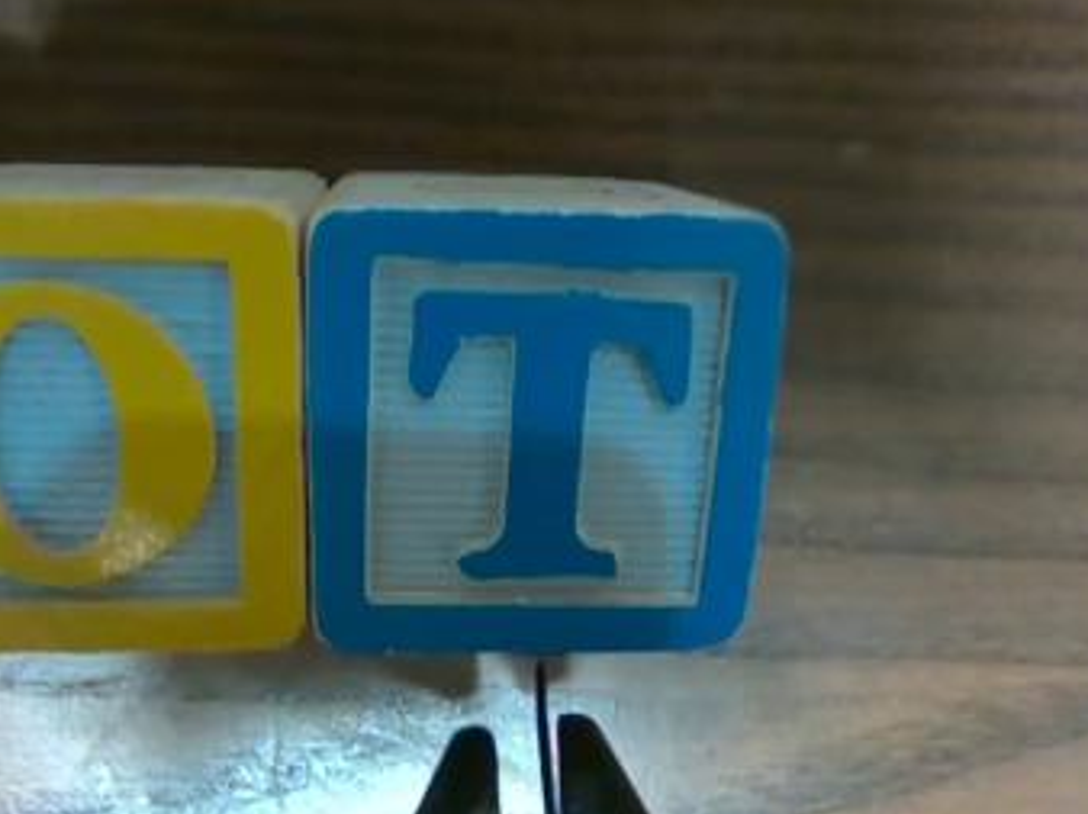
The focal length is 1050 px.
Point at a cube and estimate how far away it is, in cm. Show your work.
Location: (545, 313)
Edges: (310, 413), (770, 413)
Size in the image = 770 - 310 = 460 px
Actual size: about 3.0 cm
Depth = focal length * actual size / size in the image = 1050 * 3.0 / 460 = 6.8 cm
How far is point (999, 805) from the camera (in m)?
0.12
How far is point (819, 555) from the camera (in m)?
0.11
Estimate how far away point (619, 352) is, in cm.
6.7
